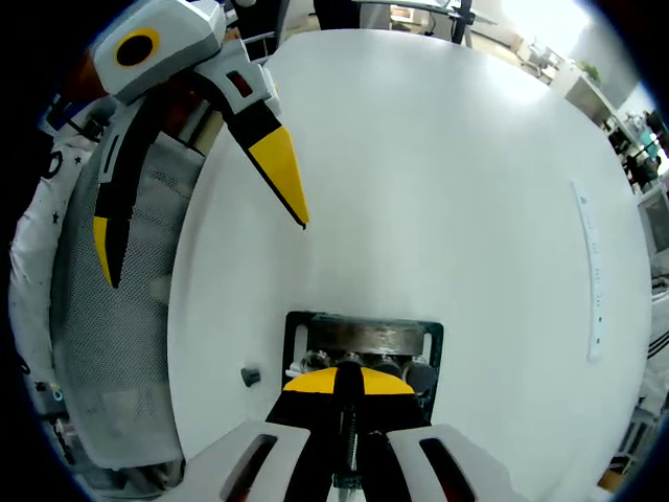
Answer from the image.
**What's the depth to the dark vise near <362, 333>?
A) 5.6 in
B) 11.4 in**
A

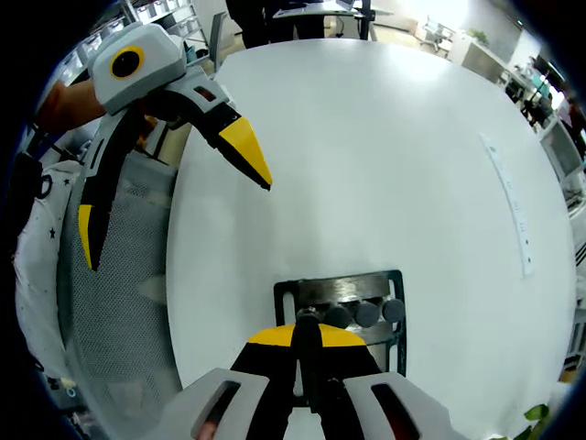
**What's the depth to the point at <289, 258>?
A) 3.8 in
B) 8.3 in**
B

